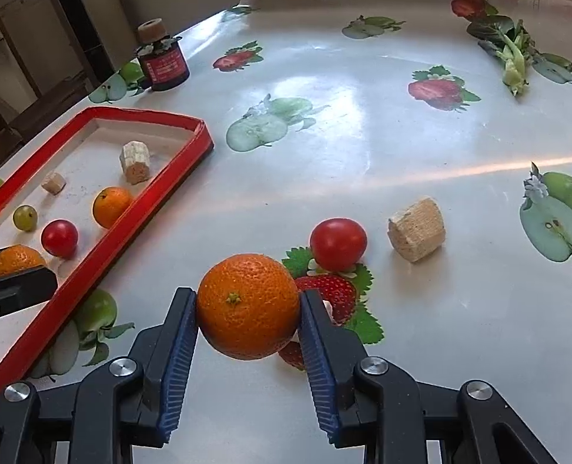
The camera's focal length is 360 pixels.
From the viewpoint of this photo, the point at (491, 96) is 0.307 metres away.
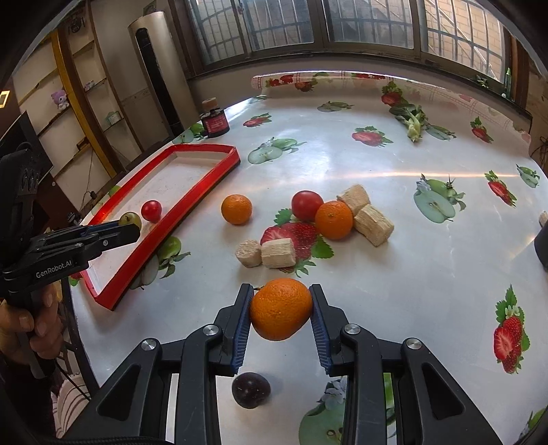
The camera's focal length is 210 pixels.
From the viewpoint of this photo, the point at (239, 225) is 0.240 metres away.
